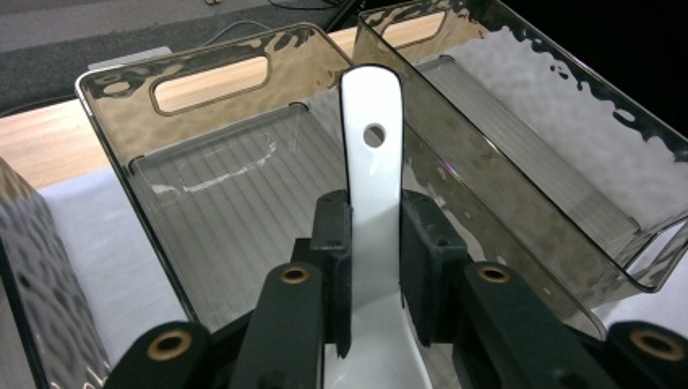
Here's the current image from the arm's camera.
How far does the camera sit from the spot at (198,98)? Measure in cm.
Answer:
24.3 cm
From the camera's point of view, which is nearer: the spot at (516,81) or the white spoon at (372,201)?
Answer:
The white spoon at (372,201)
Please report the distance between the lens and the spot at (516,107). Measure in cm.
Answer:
35.1 cm
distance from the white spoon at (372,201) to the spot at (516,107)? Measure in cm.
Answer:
32.1 cm
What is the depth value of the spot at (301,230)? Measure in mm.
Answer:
244 mm
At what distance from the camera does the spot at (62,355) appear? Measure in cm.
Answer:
13.7 cm
